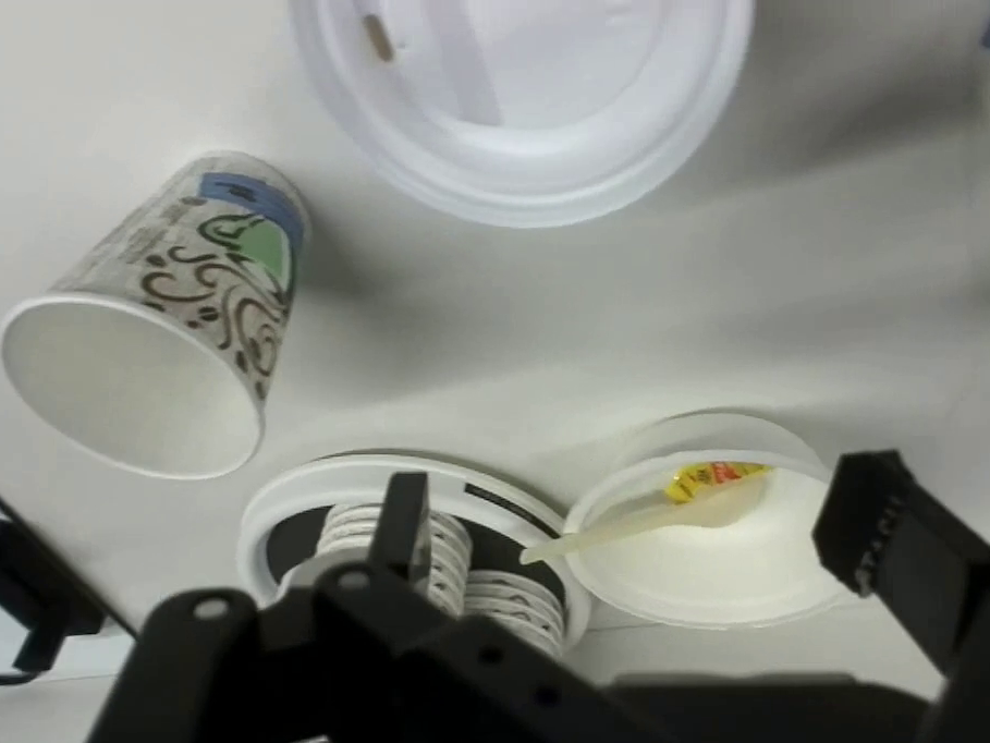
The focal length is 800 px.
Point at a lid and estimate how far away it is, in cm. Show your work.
Position in the image: (547, 65)
Opposite edges: (330, 114), (721, 114)
Span in the image = 721 − 330 = 391 px
Actual span ≈ 8.6 cm
Distance = focal length × actual span / span in the image = 800 × 8.6 / 391 = 17.6 cm
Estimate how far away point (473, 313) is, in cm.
37.8
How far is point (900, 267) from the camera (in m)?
0.331
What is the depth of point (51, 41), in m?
0.304
